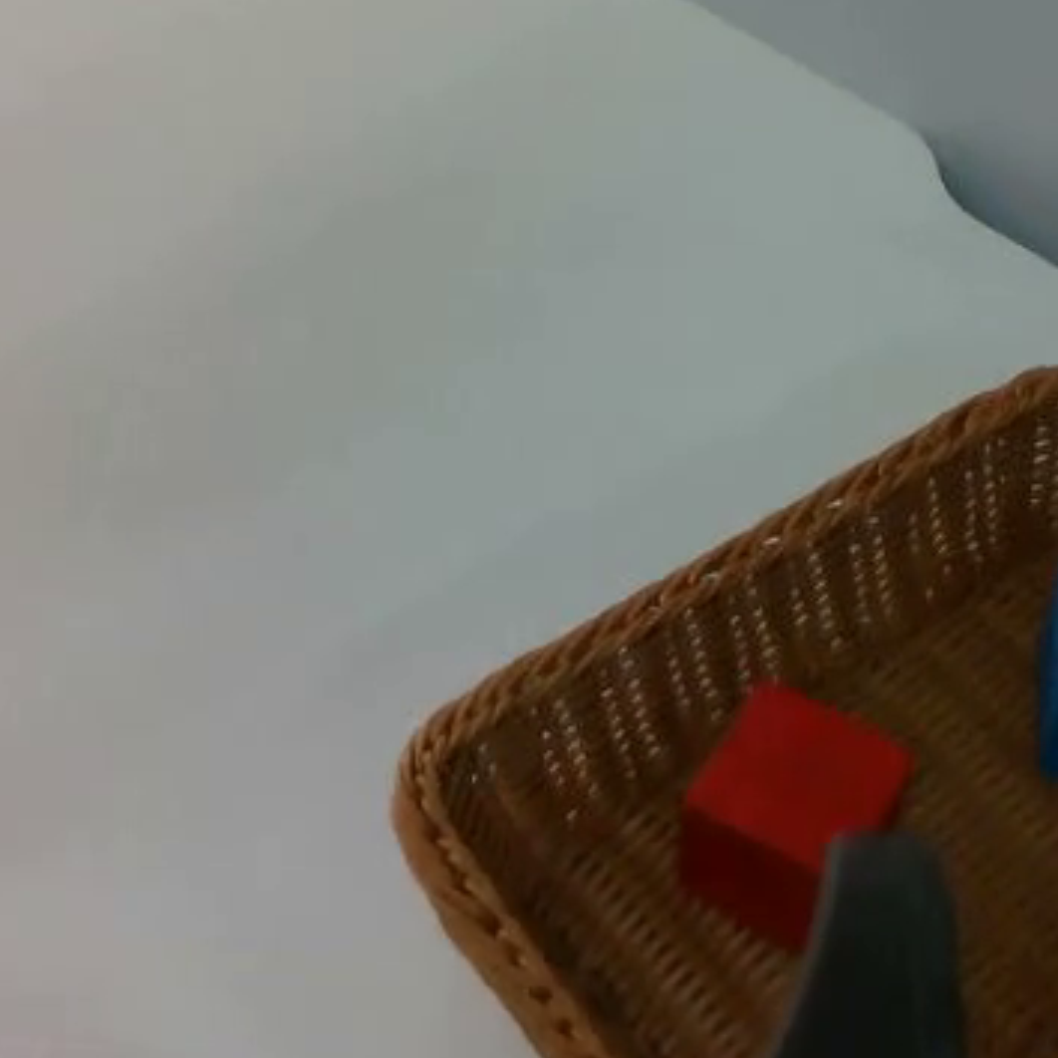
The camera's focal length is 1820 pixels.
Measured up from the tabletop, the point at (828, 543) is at 5.7 centimetres.
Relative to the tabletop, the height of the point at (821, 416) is 0.0 centimetres.
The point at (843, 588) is 3.7 centimetres above the tabletop.
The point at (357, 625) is 0.0 centimetres above the tabletop.
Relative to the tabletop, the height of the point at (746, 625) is 4.5 centimetres.
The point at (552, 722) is 5.0 centimetres above the tabletop.
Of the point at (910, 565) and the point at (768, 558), the point at (768, 558) is higher.
